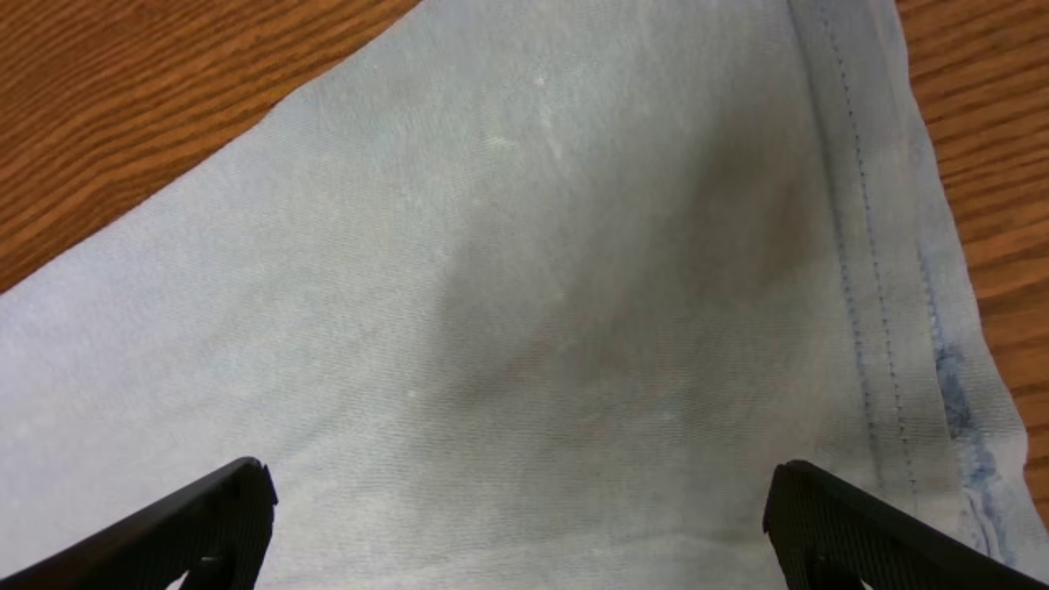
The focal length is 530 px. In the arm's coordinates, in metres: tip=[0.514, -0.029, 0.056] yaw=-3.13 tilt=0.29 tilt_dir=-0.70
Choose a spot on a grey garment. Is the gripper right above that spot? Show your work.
Grey garment: at (551, 284)
Spot straight below the gripper: (566, 368)
Gap right in the image ≈ -0.005 m
Gap up in the image ≈ 0.024 m
Image right, in the arm's axes = (cos(yaw), sin(yaw)) = (cos(-3.13), sin(-3.13)) = (-1.000, -0.012)
Image up, in the arm's axes = (-sin(yaw), cos(yaw)) = (0.012, -1.000)
Move = gap right * image right + gap up * image up = -0.005 * (-1.000, -0.012) + 0.024 * (0.012, -1.000) = (0.005, -0.024) m
Target = tip + move = (0.514, -0.029) + (0.005, -0.024) = (0.519, -0.053) m
Length of the move = sqrt(0.005^2 + (-0.024)^2) = 0.025 m
Lined up (within 0.02 m)? 0.025 >= 0.02, so no
